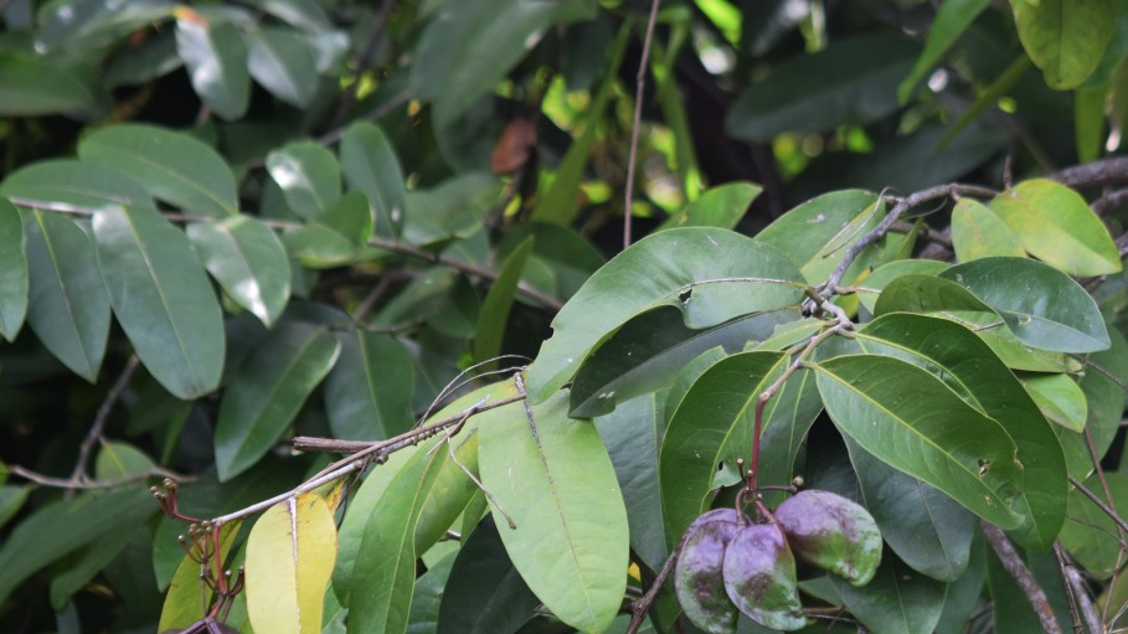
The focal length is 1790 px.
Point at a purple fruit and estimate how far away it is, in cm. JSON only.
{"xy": [707, 572], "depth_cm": 64.3}
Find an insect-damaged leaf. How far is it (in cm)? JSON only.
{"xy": [556, 509], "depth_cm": 68.4}
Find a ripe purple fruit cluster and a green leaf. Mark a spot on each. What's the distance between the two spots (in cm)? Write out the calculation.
Ripe purple fruit cluster: at (769, 560), depth ≈ 63.0 cm
Green leaf: at (665, 282), depth ≈ 71.8 cm
Gap across the image ≈ 11.4 cm
Depth gap = 71.8 - 63.0 = 8.8 cm
Distance = sqrt(gap across the image^2 + depth gap^2) = sqrt(11.4^2 + 8.8^2) = 14.4 cm
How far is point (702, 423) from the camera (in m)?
0.688
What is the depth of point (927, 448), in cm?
66.5
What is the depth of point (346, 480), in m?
0.756
